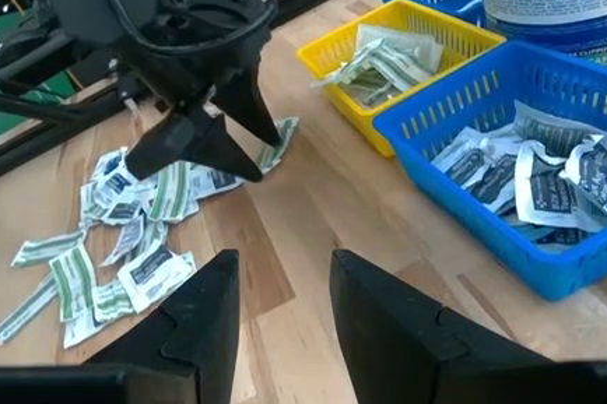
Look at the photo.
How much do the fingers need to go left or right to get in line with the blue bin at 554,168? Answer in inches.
right 5.9
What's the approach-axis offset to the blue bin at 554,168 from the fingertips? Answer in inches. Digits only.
5.0
